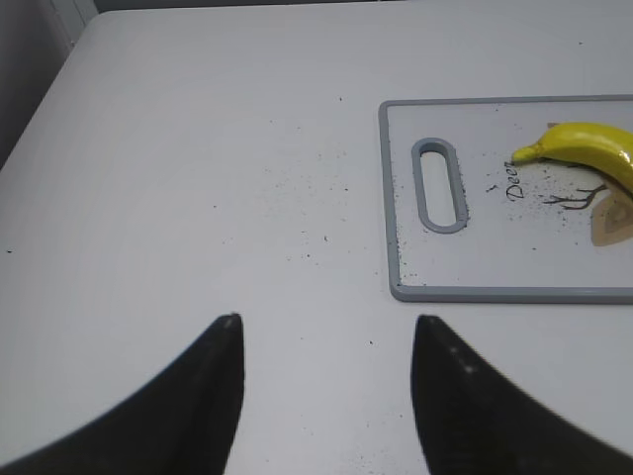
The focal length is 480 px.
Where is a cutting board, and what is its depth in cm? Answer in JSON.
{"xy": [512, 246], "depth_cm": 38.5}
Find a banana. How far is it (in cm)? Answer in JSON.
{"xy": [600, 147], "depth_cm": 40.7}
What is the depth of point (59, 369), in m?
0.348
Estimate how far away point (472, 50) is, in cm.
55.3
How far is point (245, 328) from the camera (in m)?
0.360
